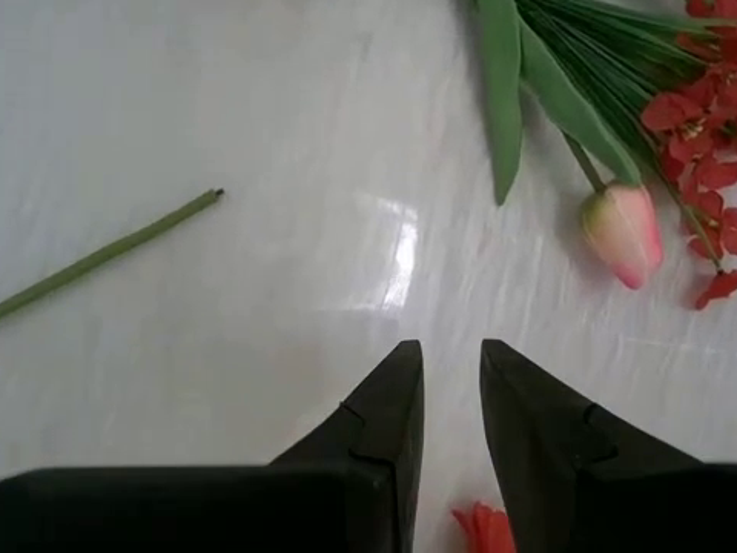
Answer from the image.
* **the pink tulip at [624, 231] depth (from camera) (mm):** 199
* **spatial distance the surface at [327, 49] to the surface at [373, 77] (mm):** 22
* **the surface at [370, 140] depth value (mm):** 210
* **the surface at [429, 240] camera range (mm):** 212
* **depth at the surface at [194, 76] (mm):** 198
